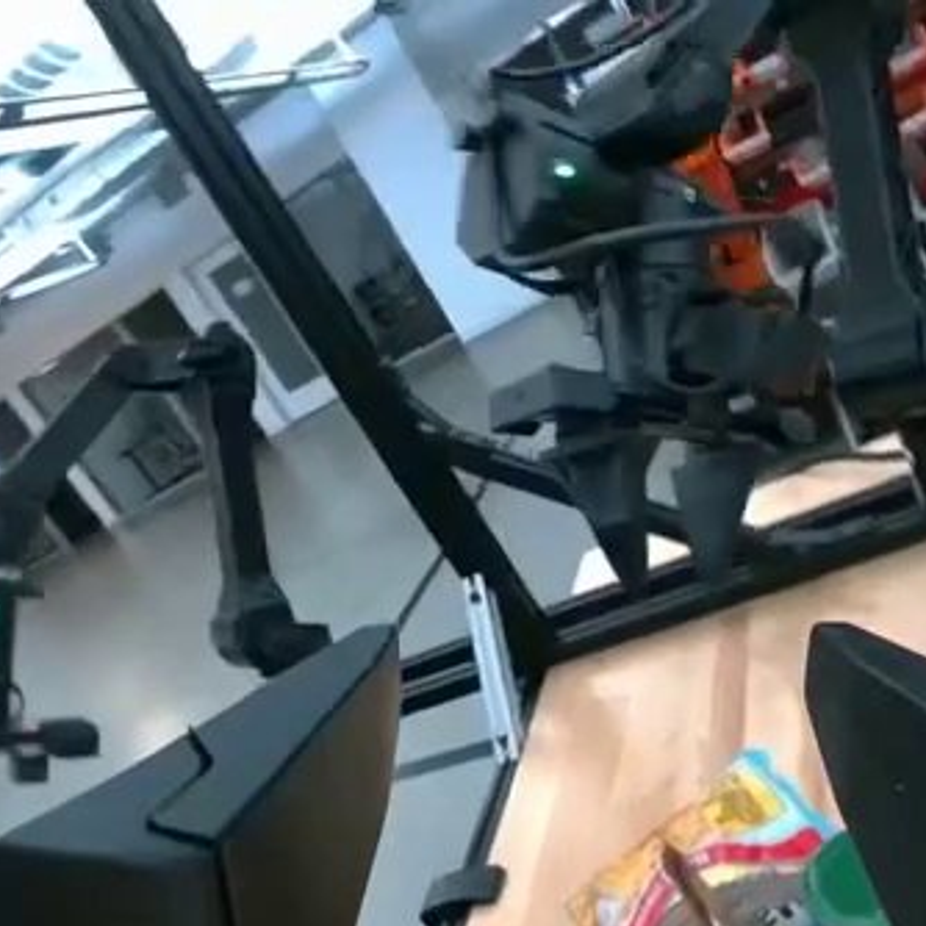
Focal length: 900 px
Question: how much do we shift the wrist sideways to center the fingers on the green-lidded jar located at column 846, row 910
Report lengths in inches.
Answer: 3.9 to the right

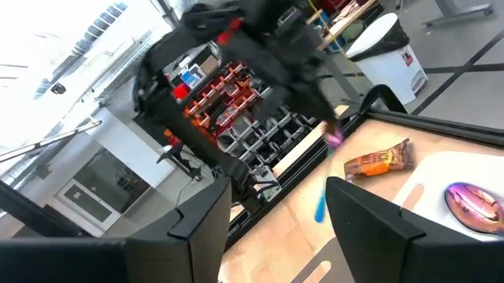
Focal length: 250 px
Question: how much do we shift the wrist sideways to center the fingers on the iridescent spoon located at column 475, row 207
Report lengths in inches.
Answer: 9.8 to the right

